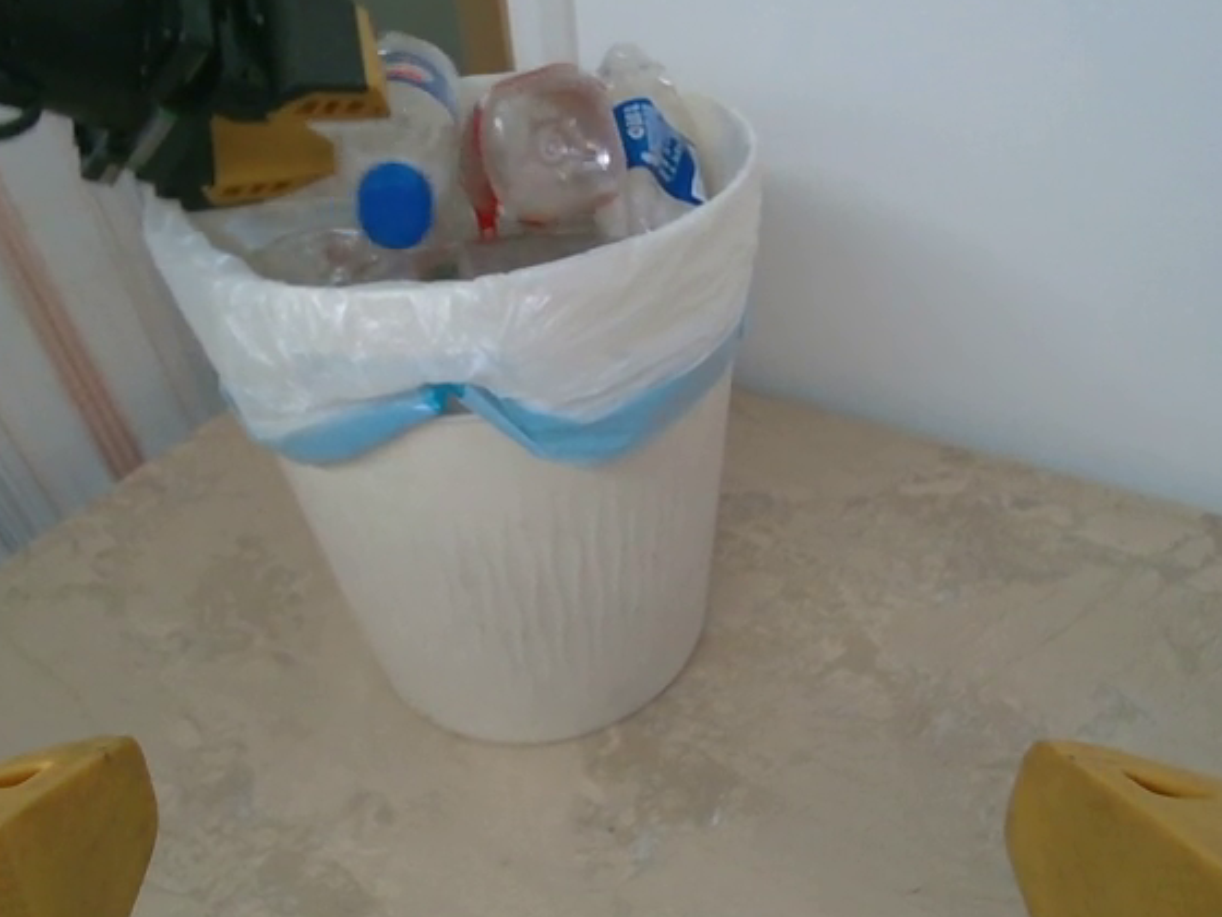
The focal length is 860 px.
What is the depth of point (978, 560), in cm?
57.1
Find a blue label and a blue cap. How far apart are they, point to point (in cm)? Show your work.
Blue label: at (653, 143), depth ≈ 39.2 cm
Blue cap: at (391, 204), depth ≈ 33.6 cm
Gap across the image ≈ 11.7 cm
Depth gap = 39.2 - 33.6 = 5.6 cm
Total distance = sqrt(gap across the image^2 + depth gap^2) = sqrt(11.7^2 + 5.6^2) = 13.0 cm
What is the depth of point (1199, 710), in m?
0.471
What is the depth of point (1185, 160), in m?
0.489
